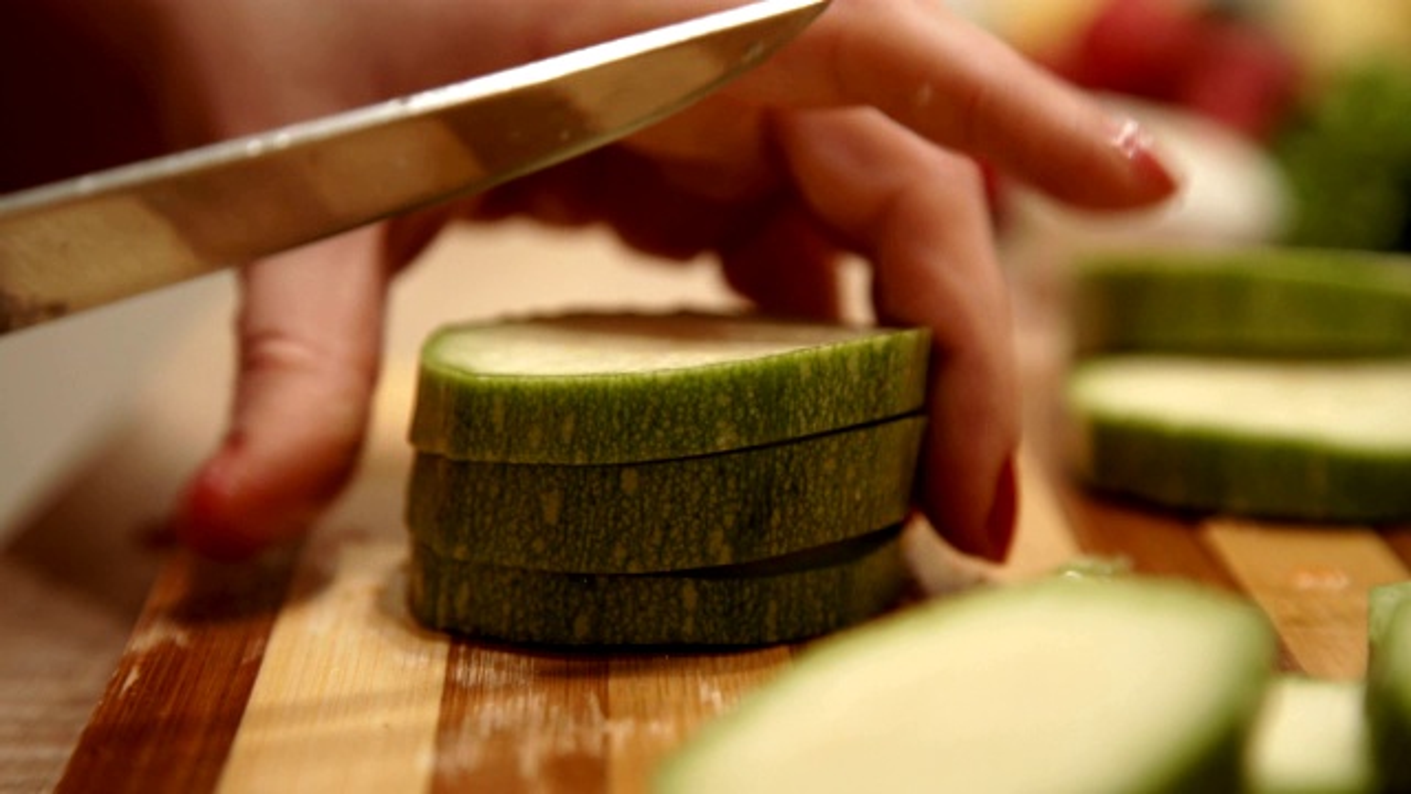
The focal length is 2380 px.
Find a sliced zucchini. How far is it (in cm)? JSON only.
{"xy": [653, 384], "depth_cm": 28.5}
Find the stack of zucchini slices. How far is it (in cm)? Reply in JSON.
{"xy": [662, 477], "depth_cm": 28.9}
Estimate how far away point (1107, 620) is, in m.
0.25
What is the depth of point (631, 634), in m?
0.29
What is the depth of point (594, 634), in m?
0.29
